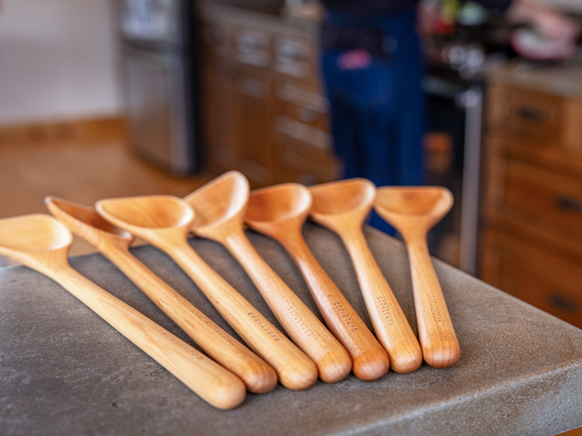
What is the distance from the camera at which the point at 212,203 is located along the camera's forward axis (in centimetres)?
75

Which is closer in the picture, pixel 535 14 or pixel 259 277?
pixel 259 277

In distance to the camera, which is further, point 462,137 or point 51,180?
point 51,180

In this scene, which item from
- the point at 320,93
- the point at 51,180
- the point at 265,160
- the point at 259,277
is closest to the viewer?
the point at 259,277

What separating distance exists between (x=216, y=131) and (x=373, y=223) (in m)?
1.64

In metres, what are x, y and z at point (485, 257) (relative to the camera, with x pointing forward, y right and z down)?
(2.15, 0.61, 0.12)

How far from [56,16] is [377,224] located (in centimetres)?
316

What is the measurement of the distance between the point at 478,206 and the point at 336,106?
0.54 meters

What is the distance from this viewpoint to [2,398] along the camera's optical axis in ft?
1.48

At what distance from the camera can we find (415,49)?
1.97 meters

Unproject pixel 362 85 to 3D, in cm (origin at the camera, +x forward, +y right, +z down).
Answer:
(202, 21, -39)

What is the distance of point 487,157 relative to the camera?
204cm

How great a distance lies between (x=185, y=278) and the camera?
64 cm

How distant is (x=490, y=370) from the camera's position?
0.49m

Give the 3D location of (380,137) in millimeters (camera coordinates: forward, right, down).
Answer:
(2077, 273, -244)

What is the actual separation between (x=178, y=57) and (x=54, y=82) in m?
1.45

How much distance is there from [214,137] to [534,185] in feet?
6.46

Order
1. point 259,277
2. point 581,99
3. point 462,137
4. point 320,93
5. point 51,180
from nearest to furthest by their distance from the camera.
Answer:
point 259,277 → point 581,99 → point 462,137 → point 320,93 → point 51,180

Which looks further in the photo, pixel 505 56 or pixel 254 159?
pixel 254 159

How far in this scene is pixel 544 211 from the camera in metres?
1.94

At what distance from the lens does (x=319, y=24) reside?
2443 mm

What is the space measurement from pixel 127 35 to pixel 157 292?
3.46 meters

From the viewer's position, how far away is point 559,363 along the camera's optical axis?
50 centimetres
